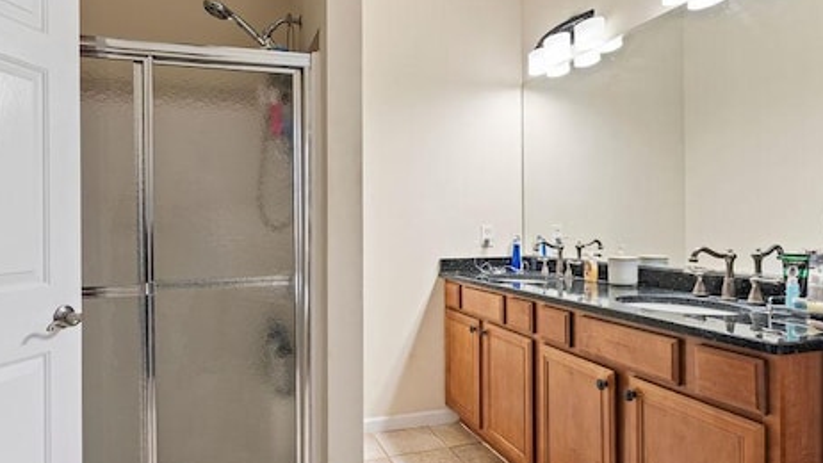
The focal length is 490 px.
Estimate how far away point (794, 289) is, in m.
1.53
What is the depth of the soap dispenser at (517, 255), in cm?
303.5
